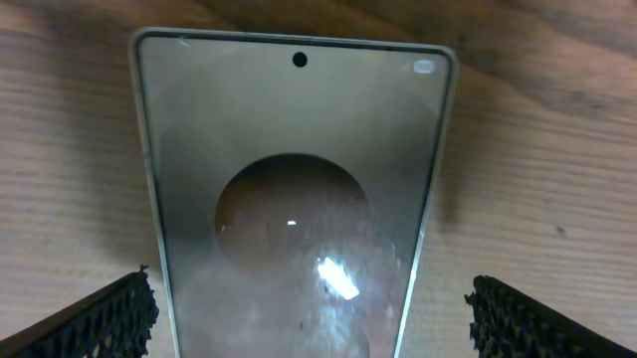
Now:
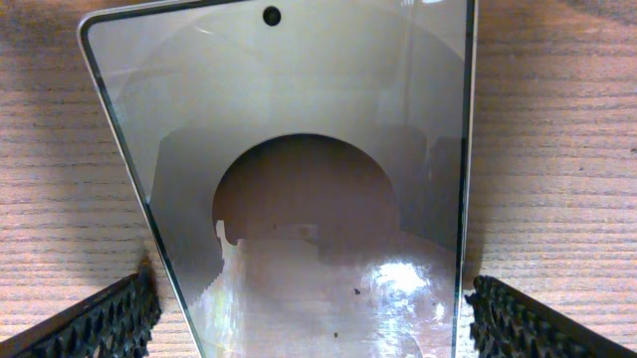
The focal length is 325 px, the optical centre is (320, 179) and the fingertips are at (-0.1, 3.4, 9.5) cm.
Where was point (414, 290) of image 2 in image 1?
[371, 294]
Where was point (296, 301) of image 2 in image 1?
[272, 293]
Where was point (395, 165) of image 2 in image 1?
[374, 190]
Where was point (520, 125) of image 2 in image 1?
[470, 171]
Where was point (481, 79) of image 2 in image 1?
[448, 133]
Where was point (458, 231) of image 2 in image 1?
[413, 248]
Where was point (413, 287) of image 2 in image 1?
[371, 291]
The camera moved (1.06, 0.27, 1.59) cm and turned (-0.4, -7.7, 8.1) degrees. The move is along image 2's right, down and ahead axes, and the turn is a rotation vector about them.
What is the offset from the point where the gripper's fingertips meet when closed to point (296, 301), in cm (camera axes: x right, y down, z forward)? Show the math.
In image 1: (272, 293)
Lens distortion: small
Corrected for the turn = (272, 293) rotated by (0.4, 7.7, -8.1) degrees = (332, 292)
Shift in x = 332 - 296 = 36 px
Pixels from centre = 332 - 320 = 12 px
Depth = (focal length * move right - pixels from centre * move ahead) / shift = (325 * 1.06 - 12 * 1.59) / 36 = (344.5 - 19.08) / 36 = 325.42 / 36 = 9.0 cm
Right of the camera = (x - centre x) * depth / focal length = (296 - 320) * 9.0 / 325 = -0.7 cm
Down from the camera = (y - centre y) * depth / focal length = (301 - 179) * 9.0 / 325 = 3.4 cm
Offset = (right, down, depth) - fingertips = (-0.7, 3.4, 9.0) - (-0.1, 3.4, 9.5) = (-0.6, 0.0, -0.5) cm
Between the fingers? yes
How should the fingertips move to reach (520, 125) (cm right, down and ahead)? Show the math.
In image 1: (470, 171)
Lens distortion: small
Corrected for the turn = (470, 171) rotated by (0.4, 7.7, -8.1) degrees = (524, 142)
Shift in y = 142 - 125 = 17 px
Pixels from centre = 142 - 179 = -37 px
Depth = (focal length * move down - pixels from centre * move ahead) / shift = (325 * 0.27 - (-37) * 1.59) / 17 = (87.75 - (-58.83)) / 17 = 146.58 / 17 = 8.6 cm
Right of the camera = (x - centre x) * depth / focal length = (520 - 320) * 8.6 / 325 = 5.3 cm
Down from the camera = (y - centre y) * depth / focal length = (125 - 179) * 8.6 / 325 = -1.4 cm
Offset = (right, down, depth) - fingertips = (5.3, -1.4, 8.6) - (-0.1, 3.4, 9.5) = (5.4, -4.8, -0.9) cm
Between the fingers? no
